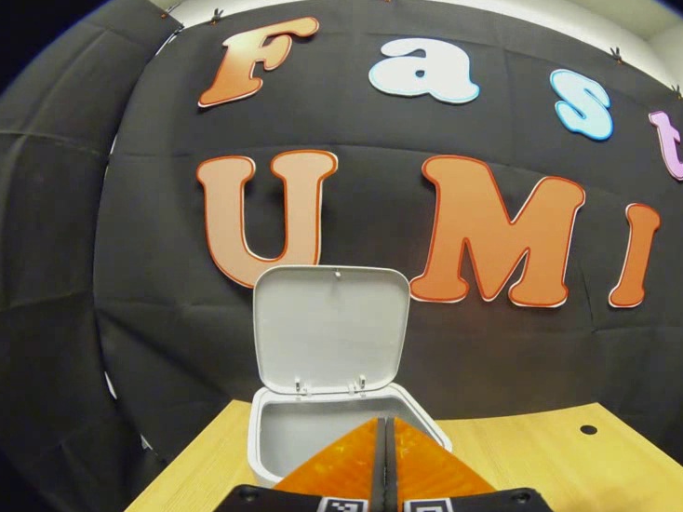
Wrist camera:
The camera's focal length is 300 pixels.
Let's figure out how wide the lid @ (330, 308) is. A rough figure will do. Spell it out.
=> Twenty-one centimetres
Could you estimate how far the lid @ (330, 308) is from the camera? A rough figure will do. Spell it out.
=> Thirty-nine centimetres
